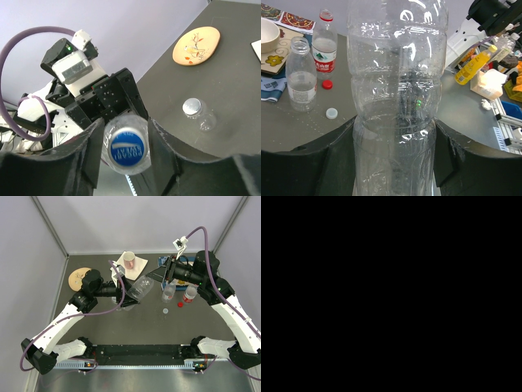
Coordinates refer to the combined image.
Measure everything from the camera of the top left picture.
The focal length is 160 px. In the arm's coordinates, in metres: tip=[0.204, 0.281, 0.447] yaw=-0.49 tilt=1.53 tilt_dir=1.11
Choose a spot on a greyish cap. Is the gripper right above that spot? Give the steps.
Greyish cap: pixel (192, 107)
Going straight down, the gripper lands at: (227, 182)
Offset right in the image ≈ -0.005 m
Offset up in the image ≈ 0.177 m
Image right, in the arm's axes = (cos(yaw), sin(yaw)) = (cos(-0.49), sin(-0.49)) = (0.882, -0.471)
Image up, in the arm's axes = (-sin(yaw), cos(yaw)) = (0.471, 0.882)
Move = offset right × image right + offset up × image up = -0.005 × (0.882, -0.471) + 0.177 × (0.471, 0.882) = (0.079, 0.158) m
Target = tip + move = (0.204, 0.281) + (0.079, 0.158) = (0.283, 0.439) m
Length of the move = √(0.079² + 0.158²) = 0.177 m
Lined up (within 0.02 m)? 0.177 ≥ 0.02, so no
